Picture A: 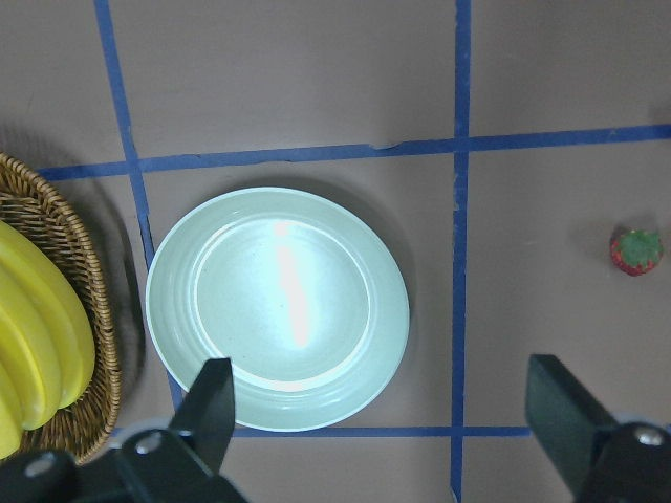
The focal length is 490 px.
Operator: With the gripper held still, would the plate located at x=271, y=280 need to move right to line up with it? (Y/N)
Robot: Y
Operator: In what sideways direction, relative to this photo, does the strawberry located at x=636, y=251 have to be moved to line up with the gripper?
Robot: left
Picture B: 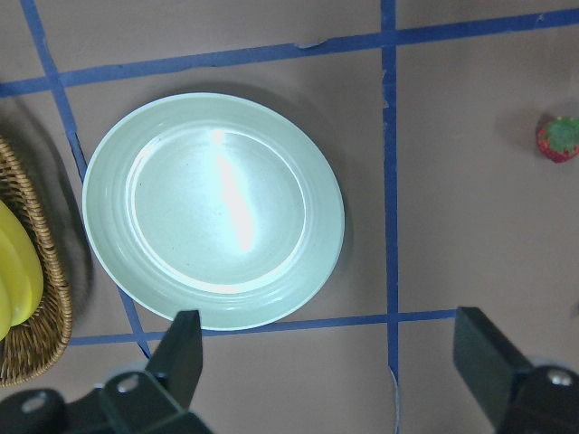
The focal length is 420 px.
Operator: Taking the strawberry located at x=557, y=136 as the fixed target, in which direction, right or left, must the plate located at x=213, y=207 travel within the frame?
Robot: right
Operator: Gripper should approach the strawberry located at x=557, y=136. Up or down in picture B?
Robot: up
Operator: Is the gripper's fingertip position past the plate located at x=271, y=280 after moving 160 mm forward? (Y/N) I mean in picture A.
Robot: N
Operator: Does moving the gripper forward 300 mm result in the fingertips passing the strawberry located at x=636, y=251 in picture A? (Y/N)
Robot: Y
